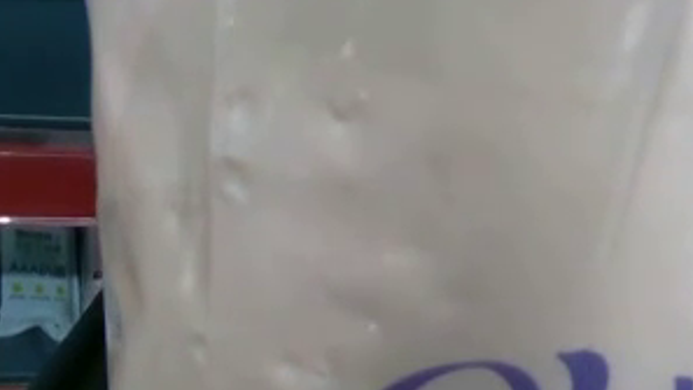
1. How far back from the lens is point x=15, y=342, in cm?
65.7
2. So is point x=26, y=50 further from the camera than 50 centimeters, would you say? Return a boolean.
false
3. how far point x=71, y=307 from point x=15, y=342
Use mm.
57
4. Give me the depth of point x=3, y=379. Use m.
0.647
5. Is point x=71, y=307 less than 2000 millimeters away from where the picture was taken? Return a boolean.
true
